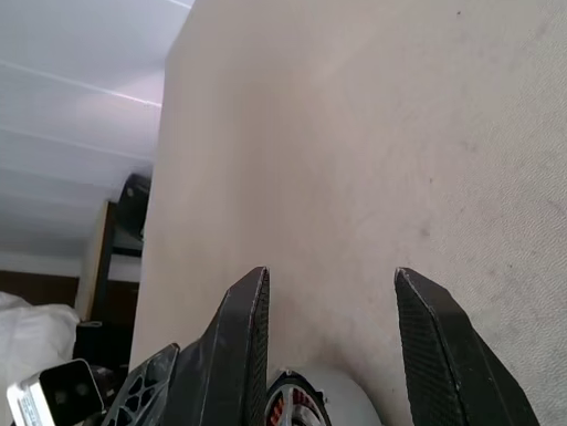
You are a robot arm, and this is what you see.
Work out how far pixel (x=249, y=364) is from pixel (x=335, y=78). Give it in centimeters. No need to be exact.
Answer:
23 cm
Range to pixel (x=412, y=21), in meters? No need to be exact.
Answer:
0.21 m
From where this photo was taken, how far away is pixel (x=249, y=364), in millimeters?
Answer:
70 mm
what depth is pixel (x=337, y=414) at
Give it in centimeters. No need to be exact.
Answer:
16 cm
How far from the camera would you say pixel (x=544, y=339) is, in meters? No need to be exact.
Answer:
0.13 m
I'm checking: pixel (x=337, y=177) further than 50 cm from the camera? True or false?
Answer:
false
